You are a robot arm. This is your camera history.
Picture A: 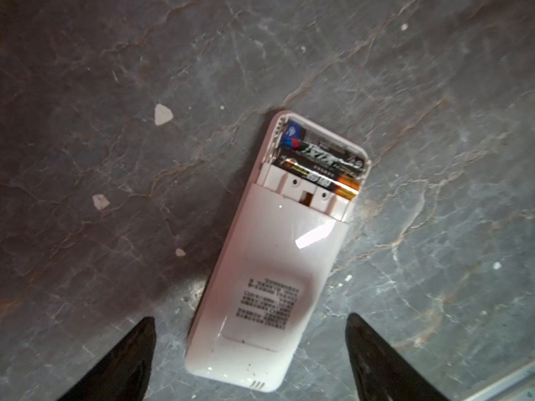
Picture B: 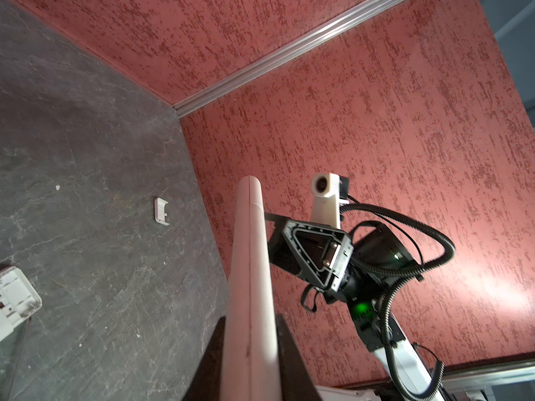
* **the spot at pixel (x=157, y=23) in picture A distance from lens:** 9.5 cm
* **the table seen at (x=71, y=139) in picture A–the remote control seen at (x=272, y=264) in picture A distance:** 10.6 cm
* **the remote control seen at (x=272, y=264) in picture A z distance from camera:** 10.7 cm
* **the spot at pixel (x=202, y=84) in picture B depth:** 74.3 cm
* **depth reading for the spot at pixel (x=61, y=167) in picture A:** 9.6 cm
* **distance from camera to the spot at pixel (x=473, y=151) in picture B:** 67.6 cm
